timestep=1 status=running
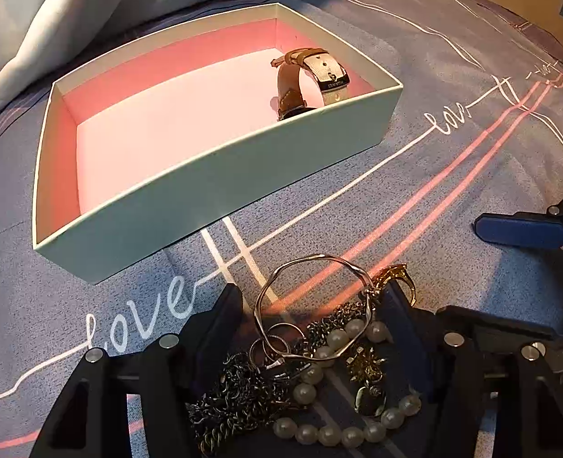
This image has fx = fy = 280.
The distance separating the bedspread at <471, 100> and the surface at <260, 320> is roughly 0.25 metres.
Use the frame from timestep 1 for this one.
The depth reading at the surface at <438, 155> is 0.16 metres.
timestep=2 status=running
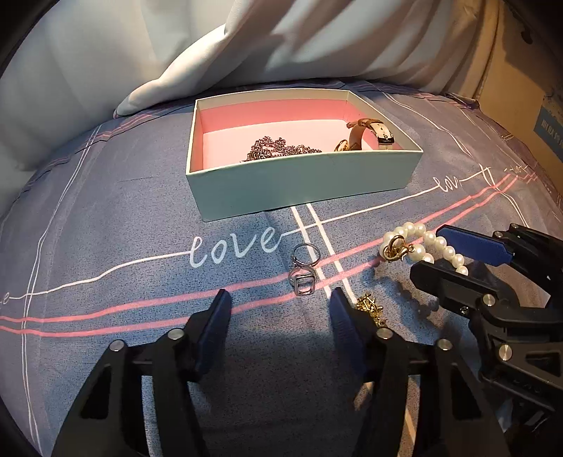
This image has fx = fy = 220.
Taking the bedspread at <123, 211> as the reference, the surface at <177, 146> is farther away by 0.06 metres.
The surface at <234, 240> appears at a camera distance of 0.15 metres.
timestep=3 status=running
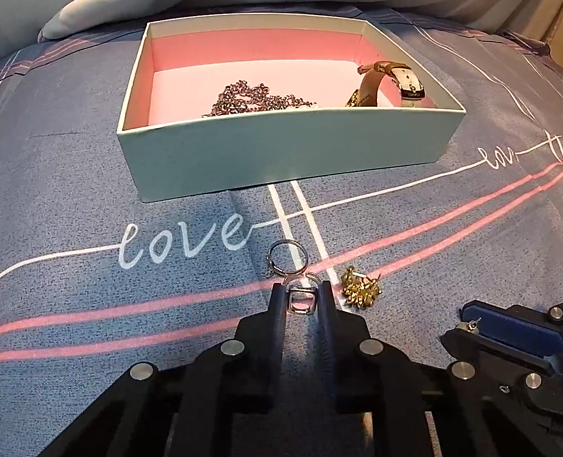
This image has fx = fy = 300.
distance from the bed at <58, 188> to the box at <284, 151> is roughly 0.14 metres
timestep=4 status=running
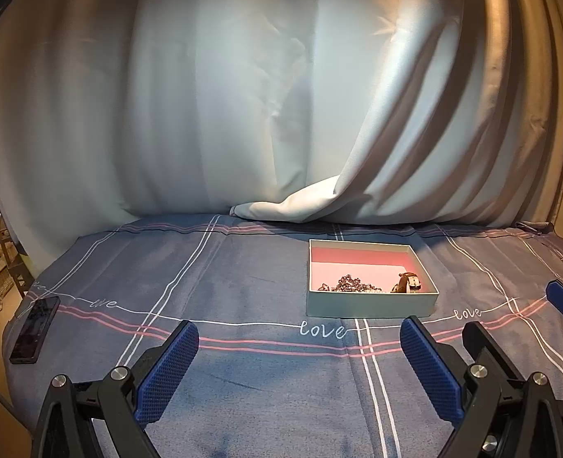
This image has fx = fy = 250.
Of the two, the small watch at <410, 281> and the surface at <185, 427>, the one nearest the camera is the surface at <185, 427>.
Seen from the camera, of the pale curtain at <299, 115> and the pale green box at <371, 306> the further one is the pale curtain.
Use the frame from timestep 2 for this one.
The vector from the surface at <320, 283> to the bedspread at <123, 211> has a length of 0.18 metres.
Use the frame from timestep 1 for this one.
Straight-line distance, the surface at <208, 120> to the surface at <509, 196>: 0.22 metres.
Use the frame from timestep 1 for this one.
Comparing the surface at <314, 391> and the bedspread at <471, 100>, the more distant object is the bedspread at <471, 100>.
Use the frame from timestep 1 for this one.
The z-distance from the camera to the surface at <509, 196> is 0.14 metres.
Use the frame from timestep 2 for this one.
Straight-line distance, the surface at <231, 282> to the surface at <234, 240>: 0.03 metres.
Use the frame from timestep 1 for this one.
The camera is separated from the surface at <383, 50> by 0.20 metres.
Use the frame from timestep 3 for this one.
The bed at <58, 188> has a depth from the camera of 0.14 metres.
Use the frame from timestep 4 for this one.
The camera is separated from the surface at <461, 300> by 0.35 metres.
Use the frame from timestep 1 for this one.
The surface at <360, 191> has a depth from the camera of 0.15 metres.
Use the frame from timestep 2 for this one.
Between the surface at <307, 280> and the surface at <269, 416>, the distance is 0.09 metres.
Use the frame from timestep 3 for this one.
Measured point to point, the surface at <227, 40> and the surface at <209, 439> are 0.27 metres apart.
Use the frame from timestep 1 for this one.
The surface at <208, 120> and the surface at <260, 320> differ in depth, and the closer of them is the surface at <260, 320>.
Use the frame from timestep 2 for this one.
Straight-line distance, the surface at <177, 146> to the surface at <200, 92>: 0.19 metres.
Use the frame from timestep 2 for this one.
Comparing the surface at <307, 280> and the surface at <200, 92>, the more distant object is the surface at <200, 92>.
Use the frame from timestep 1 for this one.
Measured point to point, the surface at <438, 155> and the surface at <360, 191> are 0.07 metres apart.
